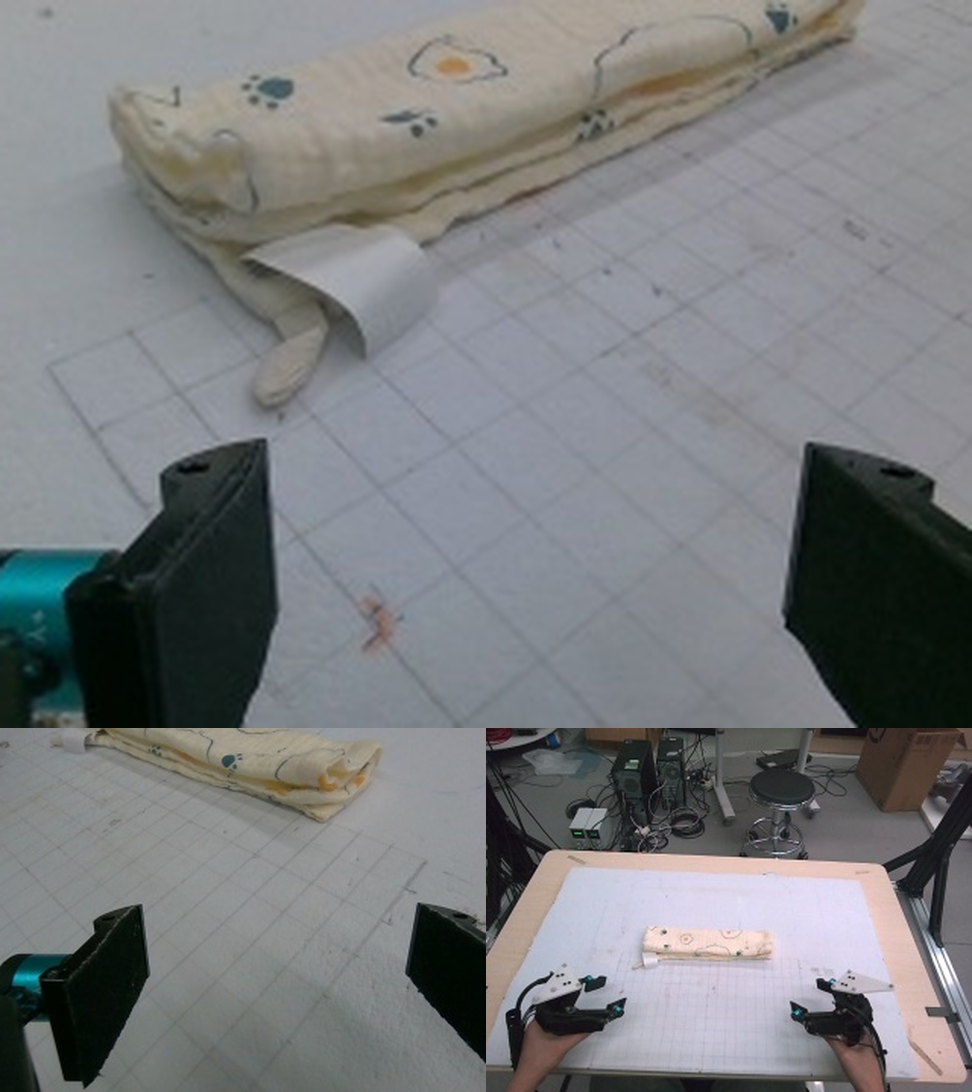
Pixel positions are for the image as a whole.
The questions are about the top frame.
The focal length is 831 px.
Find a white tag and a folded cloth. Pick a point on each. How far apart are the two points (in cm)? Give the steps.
White tag: pixel (360, 287), depth ≈ 19.1 cm
Folded cloth: pixel (466, 104), depth ≈ 22.0 cm
Gap across the image ≈ 6.0 cm
Depth gap = 22.0 − 19.1 = 2.9 cm
Distance = √(gap across the image² + depth gap²) = √(6.0² + 2.9²) = 6.7 cm
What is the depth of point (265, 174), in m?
0.18
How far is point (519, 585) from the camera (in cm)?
15.9
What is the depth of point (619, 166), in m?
0.26
